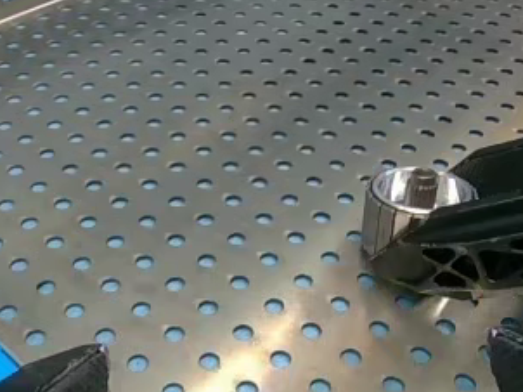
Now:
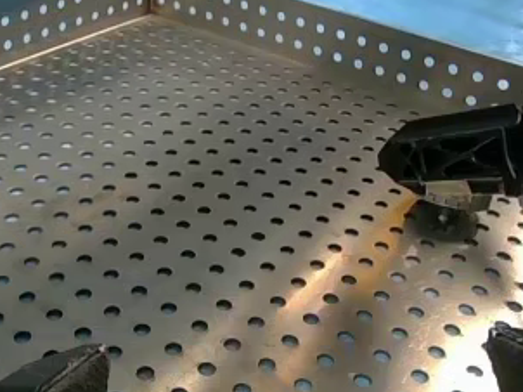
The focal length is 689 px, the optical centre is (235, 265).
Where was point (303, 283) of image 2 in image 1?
hidden
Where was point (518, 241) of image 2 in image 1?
out of view
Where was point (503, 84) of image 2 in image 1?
out of view
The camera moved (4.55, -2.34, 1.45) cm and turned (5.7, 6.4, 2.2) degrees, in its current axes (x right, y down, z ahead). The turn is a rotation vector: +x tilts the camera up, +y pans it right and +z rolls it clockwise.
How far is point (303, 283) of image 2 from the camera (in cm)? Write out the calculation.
In image 1: hidden, so can't triangulate
Depth ~ 28.8 cm
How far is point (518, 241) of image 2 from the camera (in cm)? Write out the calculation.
In image 1: out of view, so can't triangulate
Depth ~ 31.8 cm
